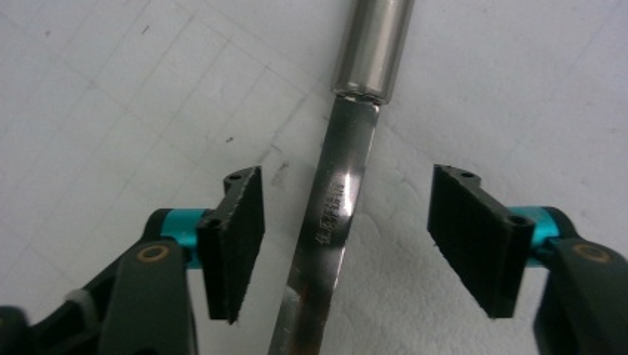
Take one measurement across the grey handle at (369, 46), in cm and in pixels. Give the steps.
Real span: about 2.0 cm
Edges: (343, 40), (400, 53)
Span in the image = sqrt((400 - 343)^2 + (53 - 40)^2) = 58 px
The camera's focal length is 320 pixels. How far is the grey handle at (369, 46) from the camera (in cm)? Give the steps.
Distance from the camera = focal length * real span / span in the image = 320 * 2.0 / 58 = 11.0 cm
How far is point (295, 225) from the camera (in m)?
0.124
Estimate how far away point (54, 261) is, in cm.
13.3
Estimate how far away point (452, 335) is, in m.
0.118
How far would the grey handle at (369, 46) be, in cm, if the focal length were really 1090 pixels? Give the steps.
Distance from the camera = focal length * real span / span in the image = 1090 * 2.0 / 58 = 37.6 cm
